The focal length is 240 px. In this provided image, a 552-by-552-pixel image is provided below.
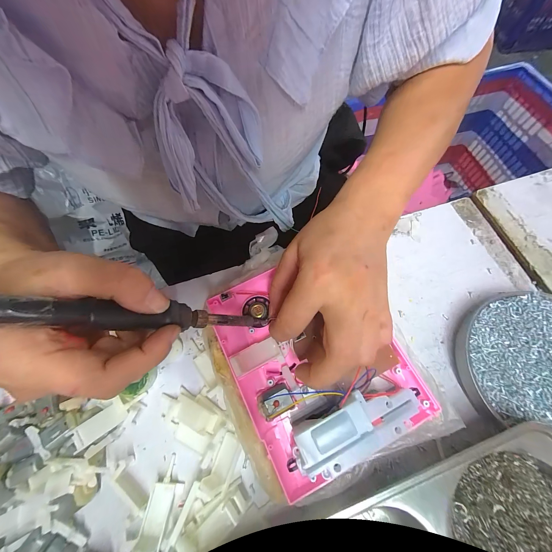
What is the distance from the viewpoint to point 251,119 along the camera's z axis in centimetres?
18.7

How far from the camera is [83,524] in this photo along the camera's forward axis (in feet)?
0.63

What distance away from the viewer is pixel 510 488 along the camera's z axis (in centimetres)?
16.2

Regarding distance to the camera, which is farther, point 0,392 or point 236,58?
point 0,392

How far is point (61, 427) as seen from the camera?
20.1 cm

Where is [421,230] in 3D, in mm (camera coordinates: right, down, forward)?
(174, -54, 282)

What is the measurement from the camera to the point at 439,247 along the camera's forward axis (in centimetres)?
27.3

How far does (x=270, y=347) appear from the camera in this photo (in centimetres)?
20.1

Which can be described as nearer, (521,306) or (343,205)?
(343,205)

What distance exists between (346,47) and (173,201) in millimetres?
194

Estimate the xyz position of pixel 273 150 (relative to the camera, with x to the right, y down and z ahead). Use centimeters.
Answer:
(-0.2, -11.4, 21.5)

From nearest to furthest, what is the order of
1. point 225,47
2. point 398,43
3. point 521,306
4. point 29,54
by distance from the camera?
point 29,54
point 225,47
point 398,43
point 521,306

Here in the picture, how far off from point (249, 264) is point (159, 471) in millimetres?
200

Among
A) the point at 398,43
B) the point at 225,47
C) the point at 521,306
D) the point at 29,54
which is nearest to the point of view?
the point at 29,54

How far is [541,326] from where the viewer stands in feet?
0.71

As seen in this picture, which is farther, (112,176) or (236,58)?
(112,176)

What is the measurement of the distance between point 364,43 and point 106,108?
0.20 metres

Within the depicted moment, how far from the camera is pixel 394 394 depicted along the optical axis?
17.5 cm

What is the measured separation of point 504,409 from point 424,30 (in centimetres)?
31.0

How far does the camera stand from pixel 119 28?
4.91 inches

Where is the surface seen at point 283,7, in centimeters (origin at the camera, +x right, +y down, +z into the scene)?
(0.5, -16.6, 14.6)

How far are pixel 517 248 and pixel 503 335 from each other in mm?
114

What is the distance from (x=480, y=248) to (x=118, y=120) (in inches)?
14.67
